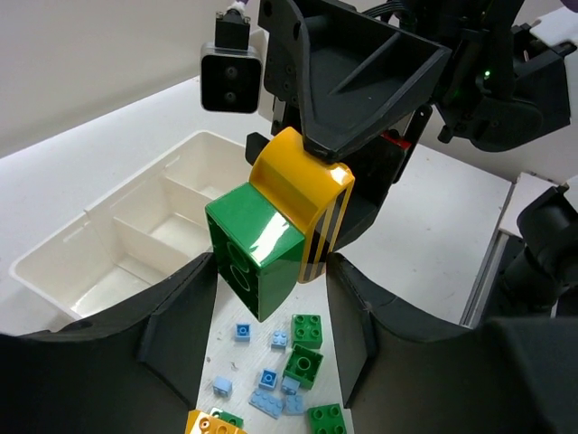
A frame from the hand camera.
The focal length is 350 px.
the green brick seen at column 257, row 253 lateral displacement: left 0.4 cm
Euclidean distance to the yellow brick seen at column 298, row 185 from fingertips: 4.6 cm
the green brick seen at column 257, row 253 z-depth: 10.9 cm
